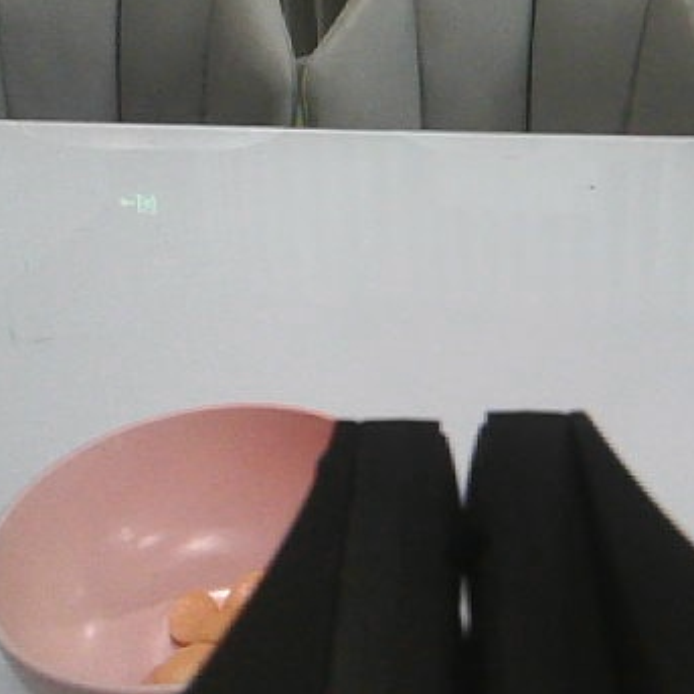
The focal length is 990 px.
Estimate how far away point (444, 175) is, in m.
0.79
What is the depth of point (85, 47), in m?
1.21
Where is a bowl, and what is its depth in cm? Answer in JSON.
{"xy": [142, 549], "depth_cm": 36.5}
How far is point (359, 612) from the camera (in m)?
0.08
